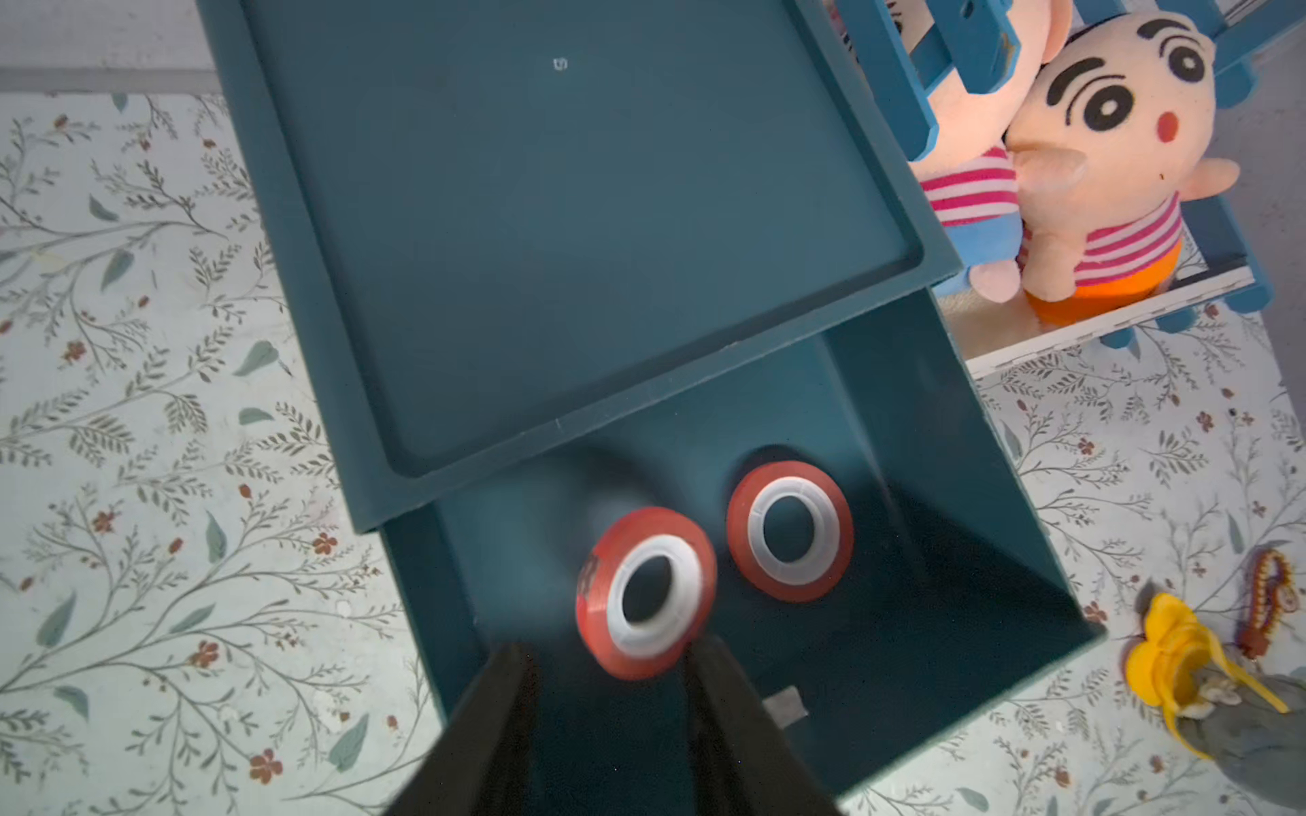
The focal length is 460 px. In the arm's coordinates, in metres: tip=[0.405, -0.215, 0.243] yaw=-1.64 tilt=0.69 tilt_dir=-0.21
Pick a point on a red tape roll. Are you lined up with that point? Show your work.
Red tape roll: at (637, 650)
Spot straight below the gripper: (601, 605)
Error right in the picture: about 0.013 m
Error up in the picture: about -0.015 m
Picture right, in the arm's axes = (cos(yaw), sin(yaw)) = (cos(-1.64), sin(-1.64)) = (-0.069, -0.998)
Picture up, in the arm's axes = (-sin(yaw), cos(yaw)) = (0.998, -0.069)
Move = error right * picture right + error up * picture up = 0.013 * (-0.069, -0.998) + (-0.015) * (0.998, -0.069) = (-0.016, -0.012) m
New position = tip + move = (0.405, -0.215) + (-0.016, -0.012) = (0.389, -0.227) m
Length of the move = sqrt((-0.016)^2 + (-0.012)^2) = 0.02000 m
Lined up (within 0.02 m)? 0.02000 >= 0.02, so no
